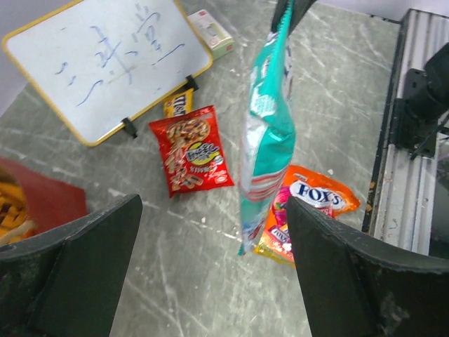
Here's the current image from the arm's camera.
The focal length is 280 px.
Current distance from fingertips to the yellow pack at column 178, row 104 in cm? Reply in plain English.
Around 39.6 centimeters to the yellow pack at column 178, row 104.
